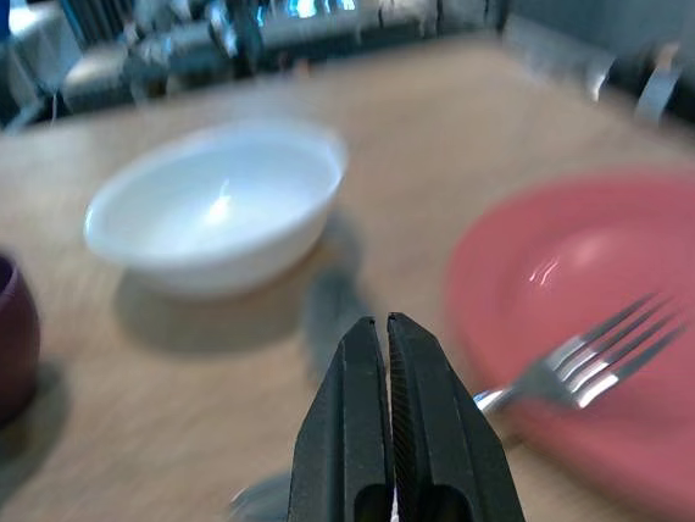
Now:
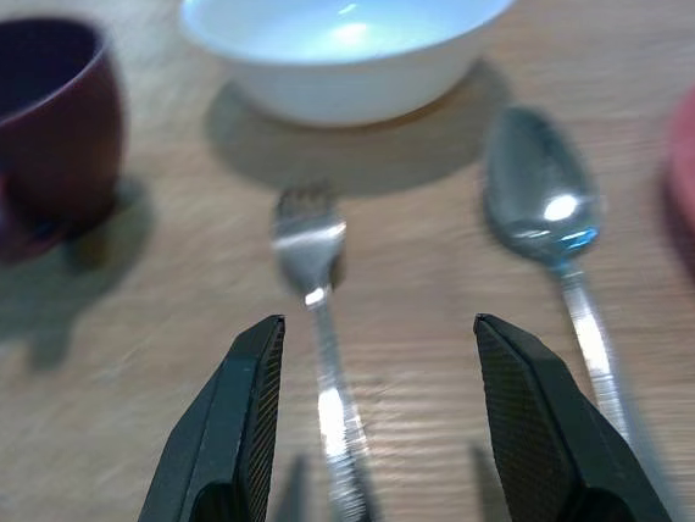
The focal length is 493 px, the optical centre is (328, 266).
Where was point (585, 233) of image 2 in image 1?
hidden
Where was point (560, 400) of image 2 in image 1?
on the gripper
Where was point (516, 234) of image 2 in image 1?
hidden
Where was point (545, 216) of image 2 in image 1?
hidden
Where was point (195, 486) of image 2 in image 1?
on the gripper
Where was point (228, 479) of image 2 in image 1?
on the gripper
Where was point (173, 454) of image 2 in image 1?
on the gripper
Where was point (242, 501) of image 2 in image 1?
on the gripper
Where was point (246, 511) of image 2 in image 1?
on the gripper
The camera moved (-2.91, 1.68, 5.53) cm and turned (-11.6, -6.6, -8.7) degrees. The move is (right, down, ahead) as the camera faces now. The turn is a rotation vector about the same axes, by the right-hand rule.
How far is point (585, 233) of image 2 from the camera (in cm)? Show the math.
Same point in image 1: hidden, so can't triangulate
Depth ≈ 16.6 cm
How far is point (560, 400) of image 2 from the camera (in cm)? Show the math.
Same point in image 1: it moves with the camera, so can't triangulate
Depth ≈ 7.5 cm
